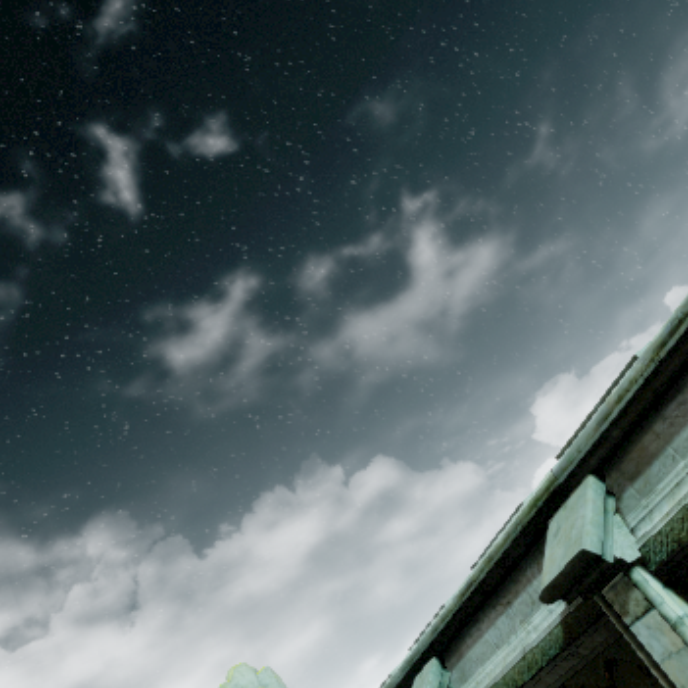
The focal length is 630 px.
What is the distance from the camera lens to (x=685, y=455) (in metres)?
4.22

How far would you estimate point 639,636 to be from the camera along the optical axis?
4.39 m

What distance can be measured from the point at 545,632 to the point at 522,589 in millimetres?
516

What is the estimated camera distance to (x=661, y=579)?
14.3 ft

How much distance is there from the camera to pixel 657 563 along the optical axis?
429 cm

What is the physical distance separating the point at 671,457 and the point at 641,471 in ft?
0.96

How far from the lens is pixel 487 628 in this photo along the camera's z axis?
6.36m

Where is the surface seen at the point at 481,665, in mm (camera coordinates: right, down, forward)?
(1534, 3554, 6520)

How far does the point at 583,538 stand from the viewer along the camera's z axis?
14.3ft

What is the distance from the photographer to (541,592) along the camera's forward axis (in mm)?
4672

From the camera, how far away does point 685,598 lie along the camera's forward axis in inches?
168

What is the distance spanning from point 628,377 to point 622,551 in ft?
4.33

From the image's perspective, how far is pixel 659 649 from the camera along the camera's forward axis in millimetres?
4257

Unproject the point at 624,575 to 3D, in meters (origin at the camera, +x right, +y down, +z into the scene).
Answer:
(2.16, 1.78, 4.43)

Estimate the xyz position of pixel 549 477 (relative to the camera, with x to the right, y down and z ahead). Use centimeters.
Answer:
(180, 116, 514)
